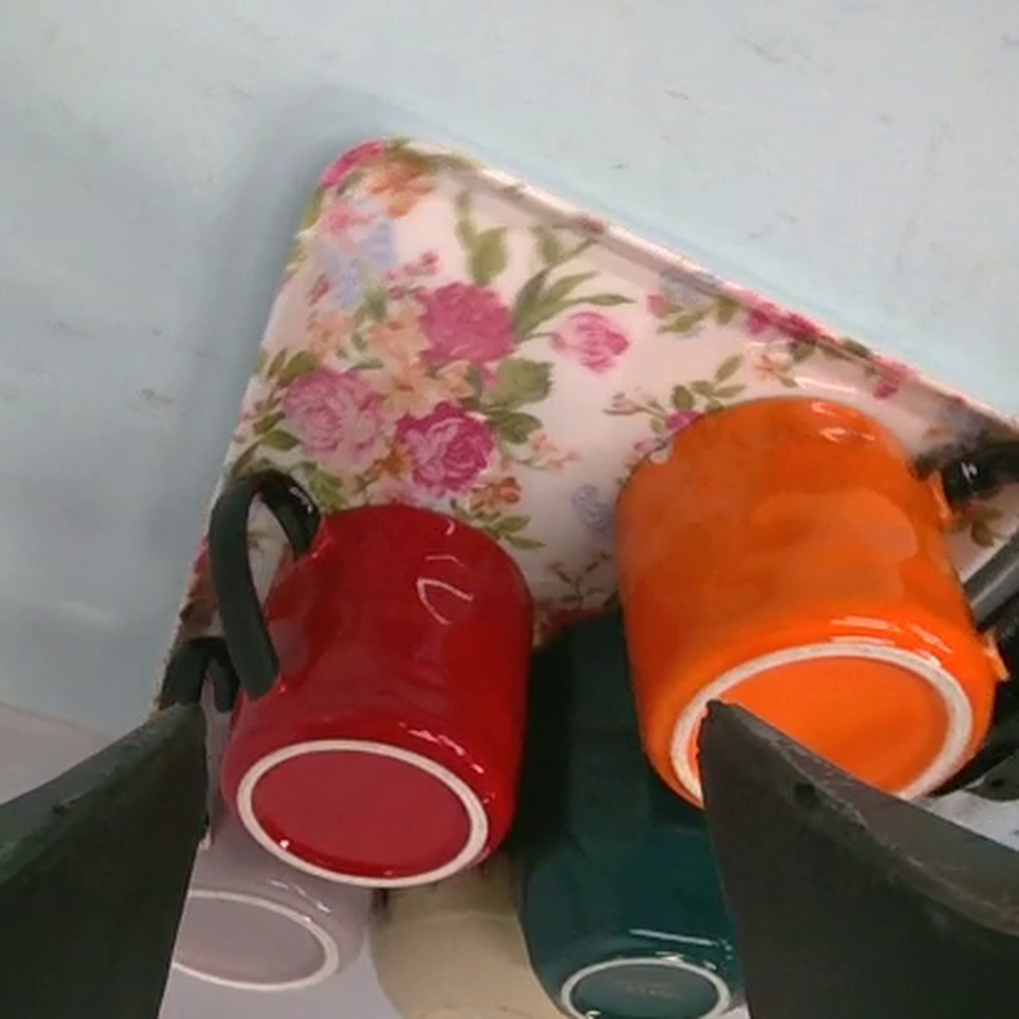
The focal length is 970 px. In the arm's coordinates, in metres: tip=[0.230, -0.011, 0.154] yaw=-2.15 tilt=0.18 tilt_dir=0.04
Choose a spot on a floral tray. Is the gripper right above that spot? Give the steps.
Floral tray: pixel (458, 326)
Spot straight below the gripper: (513, 306)
Gap right in the picture ≈ -0.015 m
Gap up in the picture ≈ -0.006 m
Picture right, in the arm's axes = (cos(yaw), sin(yaw)) = (cos(-2.15), sin(-2.15)) = (-0.547, -0.837)
Picture up, in the arm's axes = (-sin(yaw), cos(yaw)) = (0.837, -0.547)
Move = gap right · picture right + gap up · picture up = -0.015 · (-0.547, -0.837) + (-0.006) · (0.837, -0.547) = (0.003, 0.016) m
Target = tip + move = (0.230, -0.011) + (0.003, 0.016) = (0.233, 0.005) m
Distance to move = √(0.003² + 0.016²) = 0.016 m
Lined up (within 0.02 m)? 0.016 < 0.02, so yes
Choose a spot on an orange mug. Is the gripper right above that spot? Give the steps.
Orange mug: pixel (794, 585)
Spot straight below the gripper: (513, 306)
Gap right in the picture ≈ 0.068 m
Gap up in the picture ≈ -0.031 m
Picture right, in the arm's axes = (cos(yaw), sin(yaw)) = (cos(-2.15), sin(-2.15)) = (-0.547, -0.837)
Picture up, in the arm's axes = (-sin(yaw), cos(yaw)) = (0.837, -0.547)
Move = gap right · picture right + gap up · picture up = 0.068 · (-0.547, -0.837) + (-0.031) · (0.837, -0.547) = (-0.063, -0.040) m
Target = tip + move = (0.230, -0.011) + (-0.063, -0.040) = (0.167, -0.051) m
Distance to move = √((-0.063)² + (-0.040)²) = 0.075 m
Lined up (within 0.02 m)? 0.075 ≥ 0.02, so no
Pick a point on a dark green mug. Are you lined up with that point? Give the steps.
Dark green mug: pixel (620, 881)
Spot straight below the gripper: (513, 306)
Gap right in the picture ≈ 0.038 m
Gap up in the picture ≈ -0.120 m
Picture right, in the arm's axes = (cos(yaw), sin(yaw)) = (cos(-2.15), sin(-2.15)) = (-0.547, -0.837)
Picture up, in the arm's axes = (-sin(yaw), cos(yaw)) = (0.837, -0.547)
Move = gap right · picture right + gap up · picture up = 0.038 · (-0.547, -0.837) + (-0.120) · (0.837, -0.547) = (-0.121, 0.034) m
Target = tip + move = (0.230, -0.011) + (-0.121, 0.034) = (0.109, 0.023) m
Distance to move = √((-0.121)² + 0.034²) = 0.126 m
Lined up (within 0.02 m)? 0.126 ≥ 0.02, so no
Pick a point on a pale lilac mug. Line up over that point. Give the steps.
Pale lilac mug: pixel (262, 923)
Spot straight below the gripper: (513, 306)
Gap right in the picture ≈ -0.072 m
Gap up in the picture ≈ -0.176 m
Picture right, in the arm's axes = (cos(yaw), sin(yaw)) = (cos(-2.15), sin(-2.15)) = (-0.547, -0.837)
Picture up, in the arm's axes = (-sin(yaw), cos(yaw)) = (0.837, -0.547)
Move = gap right · picture right + gap up · picture up = -0.072 · (-0.547, -0.837) + (-0.176) · (0.837, -0.547) = (-0.108, 0.157) m
Target = tip + move = (0.230, -0.011) + (-0.108, 0.157) = (0.122, 0.146) m
Distance to move = √((-0.108)² + 0.157²) = 0.191 m
Lined up before moving (within 0.02 m)? 0.191 ≥ 0.02, so no
